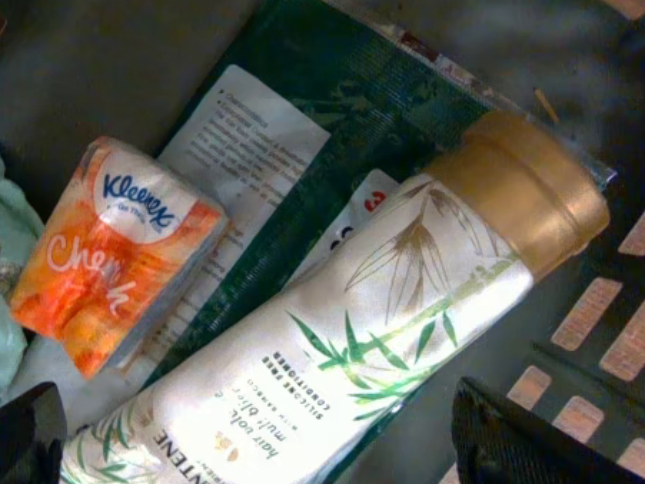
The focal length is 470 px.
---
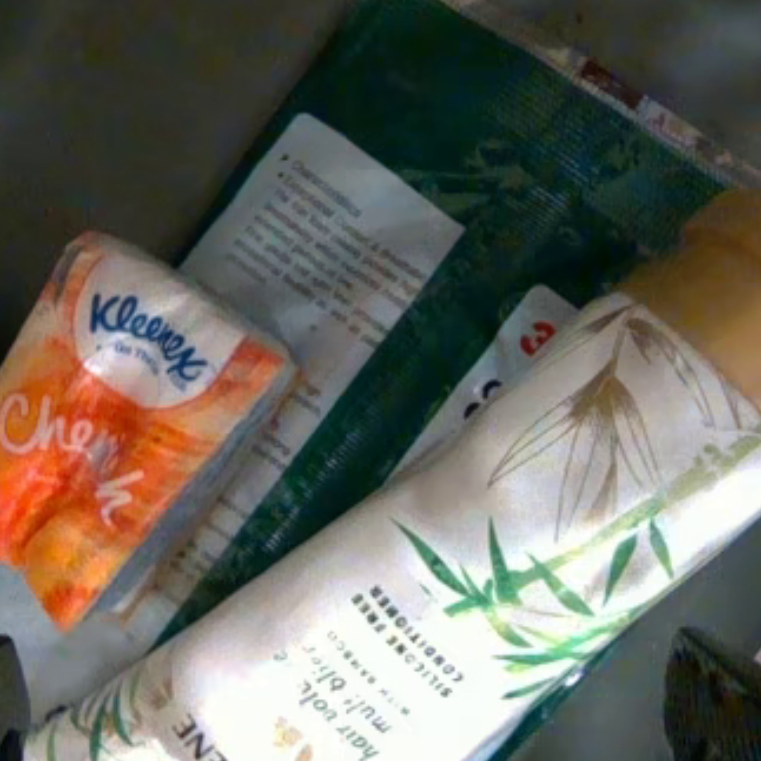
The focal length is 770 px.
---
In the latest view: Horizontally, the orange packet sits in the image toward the left.
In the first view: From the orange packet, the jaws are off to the right as seen in the photo.
